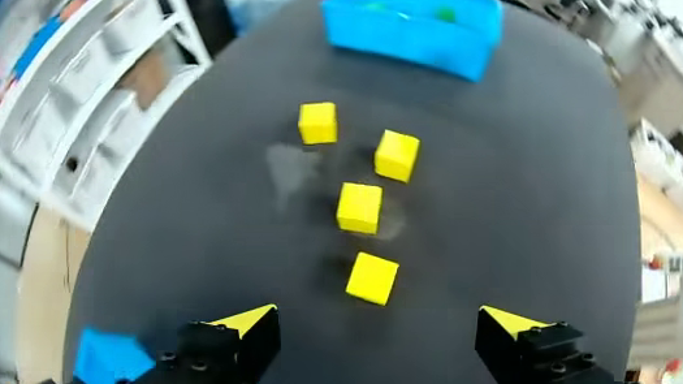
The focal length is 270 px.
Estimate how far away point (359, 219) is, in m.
0.210
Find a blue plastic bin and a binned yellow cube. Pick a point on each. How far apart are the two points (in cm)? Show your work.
Blue plastic bin: at (385, 14), depth ≈ 27.1 cm
Binned yellow cube: at (397, 149), depth ≈ 23.4 cm
Gap across the image ≈ 18.3 cm
Depth gap = 27.1 - 23.4 = 3.7 cm
Distance = √(gap across the image² + depth gap²) = √(18.3² + 3.7²) = 18.7 cm
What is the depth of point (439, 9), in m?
0.363
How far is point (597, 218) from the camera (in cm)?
24.3
